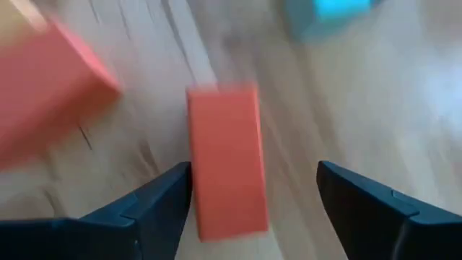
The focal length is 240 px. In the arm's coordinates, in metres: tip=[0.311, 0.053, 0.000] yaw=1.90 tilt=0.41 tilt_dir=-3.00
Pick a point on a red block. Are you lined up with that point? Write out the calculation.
Red block: pixel (225, 136)
Spot straight below the gripper: (258, 170)
Error right in the picture ≈ -0.016 m
Error up in the picture ≈ 0.015 m
Picture right, in the arm's axes = (cos(yaw), sin(yaw)) = (cos(1.90), sin(1.90)) = (-0.323, 0.946)
Picture up, in the arm's axes = (-sin(yaw), cos(yaw)) = (-0.946, -0.323)
Move = error right × picture right + error up × picture up = -0.016 × (-0.323, 0.946) + 0.015 × (-0.946, -0.323) = (-0.009, -0.020) m
New position = tip + move = (0.311, 0.053) + (-0.009, -0.020) = (0.302, 0.033) m
Length of the move = √((-0.009)² + (-0.020)²) = 0.022 m
Lined up (within 0.02 m)? 0.022 ≥ 0.02, so no
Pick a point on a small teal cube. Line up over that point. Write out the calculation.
Small teal cube: pixel (318, 16)
Spot straight below the gripper: (258, 170)
Error right in the picture ≈ 0.026 m
Error up in the picture ≈ 0.069 m
Picture right, in the arm's axes = (cos(yaw), sin(yaw)) = (cos(1.90), sin(1.90)) = (-0.323, 0.946)
Picture up, in the arm's axes = (-sin(yaw), cos(yaw)) = (-0.946, -0.323)
Move = error right × picture right + error up × picture up = 0.026 × (-0.323, 0.946) + 0.069 × (-0.946, -0.323) = (-0.074, 0.002) m
New position = tip + move = (0.311, 0.053) + (-0.074, 0.002) = (0.237, 0.055) m
Length of the move = √((-0.074)² + 0.002²) = 0.074 m
Lined up before moving (within 0.02 m)? 0.074 ≥ 0.02, so no
